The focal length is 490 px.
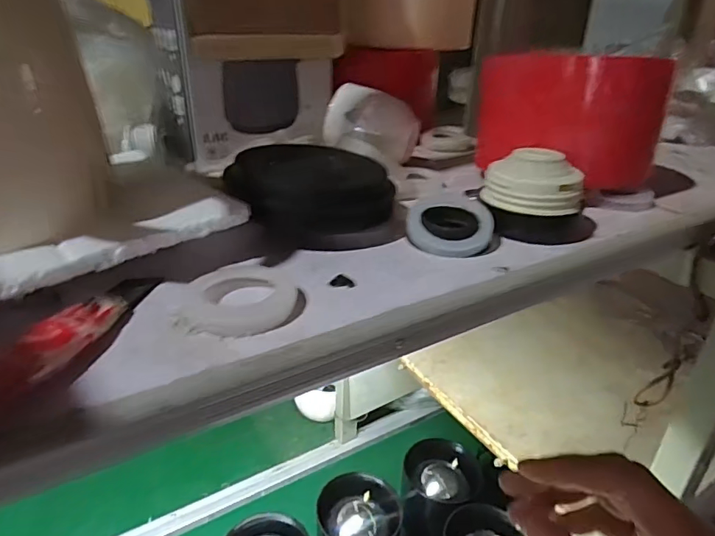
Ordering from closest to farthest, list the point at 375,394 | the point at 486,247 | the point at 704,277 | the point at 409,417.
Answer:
the point at 486,247
the point at 704,277
the point at 375,394
the point at 409,417

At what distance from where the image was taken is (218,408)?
0.662 feet

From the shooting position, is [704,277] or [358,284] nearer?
[358,284]

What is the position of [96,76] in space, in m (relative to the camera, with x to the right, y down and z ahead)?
(-0.236, -0.172, 0.443)

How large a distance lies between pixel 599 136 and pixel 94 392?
0.394 metres

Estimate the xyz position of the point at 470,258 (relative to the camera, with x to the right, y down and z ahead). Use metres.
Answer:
(0.074, -0.006, 0.318)

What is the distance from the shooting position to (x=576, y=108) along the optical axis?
389mm

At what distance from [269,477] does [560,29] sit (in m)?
1.456

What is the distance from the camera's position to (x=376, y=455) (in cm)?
113.5

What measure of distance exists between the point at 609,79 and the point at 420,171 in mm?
170

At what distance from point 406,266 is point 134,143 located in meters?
0.291

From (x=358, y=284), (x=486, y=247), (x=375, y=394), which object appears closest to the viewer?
(x=358, y=284)

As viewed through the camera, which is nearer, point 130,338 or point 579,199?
point 130,338

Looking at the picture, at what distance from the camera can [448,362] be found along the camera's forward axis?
859 mm

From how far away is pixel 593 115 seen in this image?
392 mm

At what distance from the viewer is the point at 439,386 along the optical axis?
79.1cm

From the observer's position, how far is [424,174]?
18.24 inches

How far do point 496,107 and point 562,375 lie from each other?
59.8 cm

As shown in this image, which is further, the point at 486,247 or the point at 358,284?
the point at 486,247

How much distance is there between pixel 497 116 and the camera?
417 millimetres

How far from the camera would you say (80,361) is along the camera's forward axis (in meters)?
0.207

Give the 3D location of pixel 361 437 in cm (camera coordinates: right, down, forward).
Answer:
(1.0, 38.1, 110.0)

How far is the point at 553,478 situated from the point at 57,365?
22.2cm
